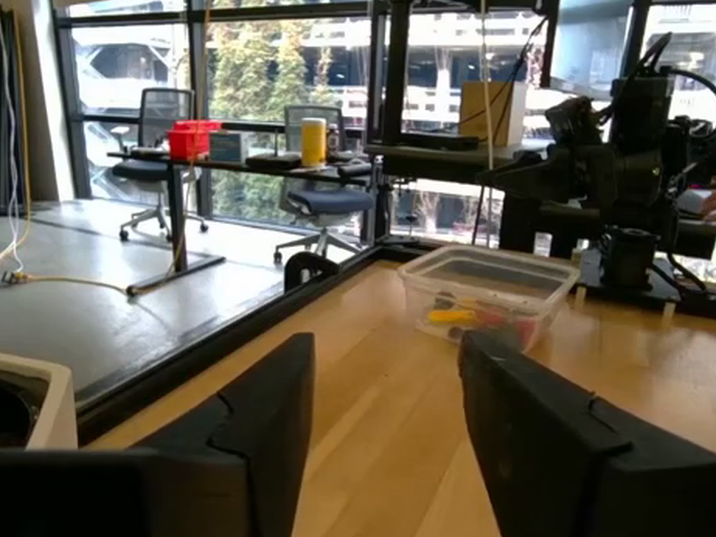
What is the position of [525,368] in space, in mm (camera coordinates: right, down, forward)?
(28, 17, 86)

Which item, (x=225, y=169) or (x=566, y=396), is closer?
(x=566, y=396)

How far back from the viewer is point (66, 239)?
12.150ft

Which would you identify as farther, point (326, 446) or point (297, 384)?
point (326, 446)

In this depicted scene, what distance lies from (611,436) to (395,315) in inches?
22.45

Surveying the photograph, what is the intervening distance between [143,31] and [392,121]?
11.874 ft

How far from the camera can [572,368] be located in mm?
517

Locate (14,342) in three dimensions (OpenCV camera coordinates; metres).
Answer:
(-1.568, 0.337, 2.227)

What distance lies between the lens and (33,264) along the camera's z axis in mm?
3171

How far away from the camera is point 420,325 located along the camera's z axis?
0.592 metres

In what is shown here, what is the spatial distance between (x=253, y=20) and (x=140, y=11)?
42.51 inches

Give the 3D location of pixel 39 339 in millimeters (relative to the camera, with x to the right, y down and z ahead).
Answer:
(-1470, 326, 2257)

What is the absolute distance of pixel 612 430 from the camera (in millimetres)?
65

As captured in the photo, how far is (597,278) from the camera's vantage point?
28.56 inches

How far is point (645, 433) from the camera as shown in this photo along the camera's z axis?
0.064 metres

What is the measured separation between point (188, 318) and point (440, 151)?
1867 millimetres

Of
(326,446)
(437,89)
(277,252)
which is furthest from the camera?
(277,252)

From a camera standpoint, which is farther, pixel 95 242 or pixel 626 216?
pixel 95 242

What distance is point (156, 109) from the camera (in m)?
3.823

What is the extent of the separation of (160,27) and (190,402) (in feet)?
13.933

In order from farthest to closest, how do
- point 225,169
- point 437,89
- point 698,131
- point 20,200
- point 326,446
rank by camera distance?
1. point 20,200
2. point 437,89
3. point 225,169
4. point 698,131
5. point 326,446

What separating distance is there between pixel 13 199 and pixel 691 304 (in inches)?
183.08

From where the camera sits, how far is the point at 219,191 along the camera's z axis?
167.66 inches
